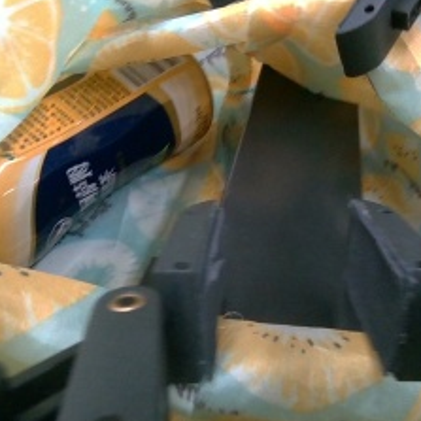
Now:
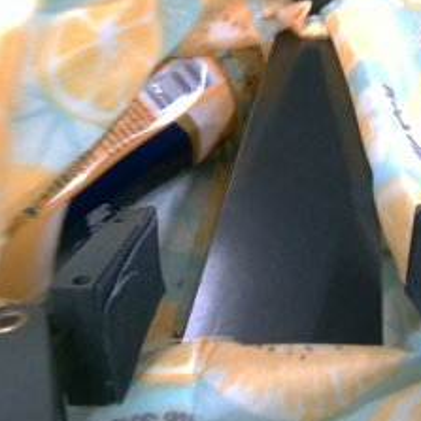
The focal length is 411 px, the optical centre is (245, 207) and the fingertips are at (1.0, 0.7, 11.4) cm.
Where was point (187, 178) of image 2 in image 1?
[180, 173]
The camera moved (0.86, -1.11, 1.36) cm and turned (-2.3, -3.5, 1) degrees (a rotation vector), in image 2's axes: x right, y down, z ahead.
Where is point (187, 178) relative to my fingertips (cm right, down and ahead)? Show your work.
Match in image 1: (180, 173)
Lens distortion: small
Without the rotation = (180, 173) rotated by (2.3, 3.5, -1) degrees = (205, 158)
Disparity in y = 158 - 178 = -20 px
Pixels from centre = 158 - 207 = -49 px
Depth = (focal length * move down - pixels from centre * move ahead) / disparity = (411 * (-1.11) - (-49) * 1.36) / (-20) = (-456.21 - (-66.64)) / (-20) = -389.57 / (-20) = 19.5 cm
Right of the camera = (x - centre x) * depth / focal length = (187 - 245) * 19.5 / 411 = -2.8 cm
Down from the camera = (y - centre y) * depth / focal length = (178 - 207) * 19.5 / 411 = -1.4 cm
From the fingertips = (right, down, depth) - fingertips = (-2.8, -1.4, 19.5) - (1.0, 0.7, 11.4) = (-3.8, -2.1, 8.1) cm
Between the fingers? no
